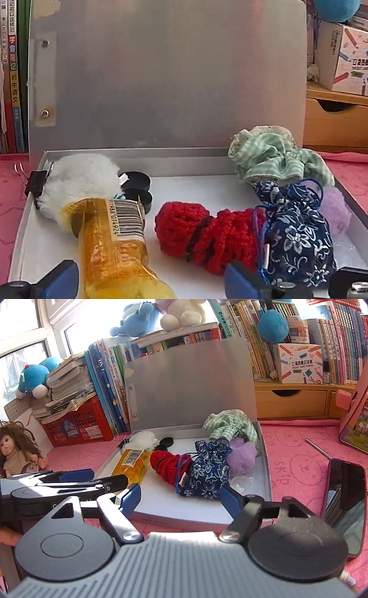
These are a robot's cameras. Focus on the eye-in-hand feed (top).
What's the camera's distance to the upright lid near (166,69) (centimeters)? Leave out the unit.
37.3
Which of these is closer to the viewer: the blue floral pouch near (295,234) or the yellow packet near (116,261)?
yellow packet
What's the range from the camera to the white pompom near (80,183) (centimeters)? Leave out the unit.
27.6
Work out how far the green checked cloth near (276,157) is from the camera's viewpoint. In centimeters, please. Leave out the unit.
33.4
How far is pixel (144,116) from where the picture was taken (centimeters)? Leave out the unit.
37.6
